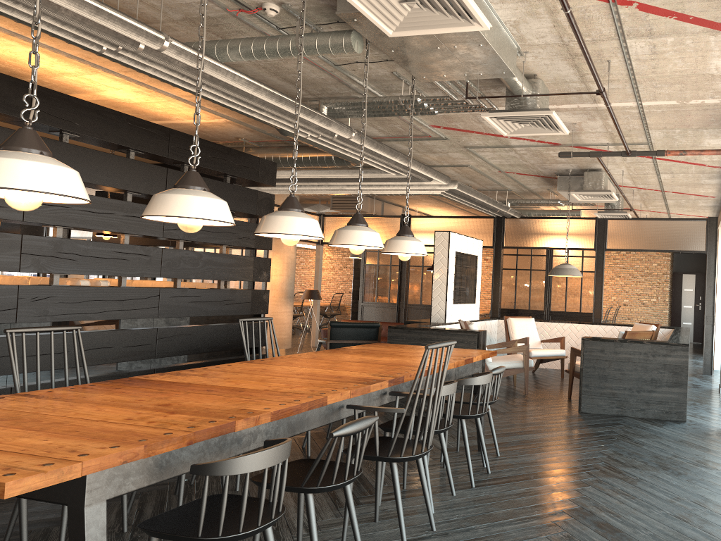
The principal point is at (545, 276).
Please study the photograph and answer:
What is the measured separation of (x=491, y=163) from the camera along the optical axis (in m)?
8.30

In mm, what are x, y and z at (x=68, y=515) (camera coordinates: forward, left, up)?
(1680, 1368, -687)

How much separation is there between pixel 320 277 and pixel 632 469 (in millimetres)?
9489

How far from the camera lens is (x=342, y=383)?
3.06m

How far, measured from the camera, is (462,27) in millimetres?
3166

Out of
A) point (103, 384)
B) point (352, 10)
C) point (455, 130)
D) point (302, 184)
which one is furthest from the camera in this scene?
point (302, 184)

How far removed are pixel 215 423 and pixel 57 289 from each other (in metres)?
3.82

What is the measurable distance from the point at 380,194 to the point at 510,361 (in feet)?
12.2

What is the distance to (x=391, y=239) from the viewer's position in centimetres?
442

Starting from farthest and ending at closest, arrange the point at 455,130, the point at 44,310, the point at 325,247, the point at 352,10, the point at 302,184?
the point at 325,247 > the point at 302,184 > the point at 455,130 > the point at 44,310 > the point at 352,10

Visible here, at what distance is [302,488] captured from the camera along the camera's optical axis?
7.87 ft

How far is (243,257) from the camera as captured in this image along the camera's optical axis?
6.64 metres

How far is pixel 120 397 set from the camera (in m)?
2.48

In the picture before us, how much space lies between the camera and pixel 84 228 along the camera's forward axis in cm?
490

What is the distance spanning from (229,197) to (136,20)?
3254 mm

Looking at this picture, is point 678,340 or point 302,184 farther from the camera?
point 302,184

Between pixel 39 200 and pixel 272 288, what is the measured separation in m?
10.1

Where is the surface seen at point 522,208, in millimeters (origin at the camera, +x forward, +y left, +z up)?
(12695, 513, 1463)

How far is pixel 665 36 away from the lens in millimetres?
4022

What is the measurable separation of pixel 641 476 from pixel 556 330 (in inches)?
232

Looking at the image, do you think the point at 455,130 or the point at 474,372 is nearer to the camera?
the point at 474,372

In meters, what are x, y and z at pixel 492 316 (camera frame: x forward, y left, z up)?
(11.19, 1.02, -0.77)

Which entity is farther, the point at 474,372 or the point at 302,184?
the point at 302,184
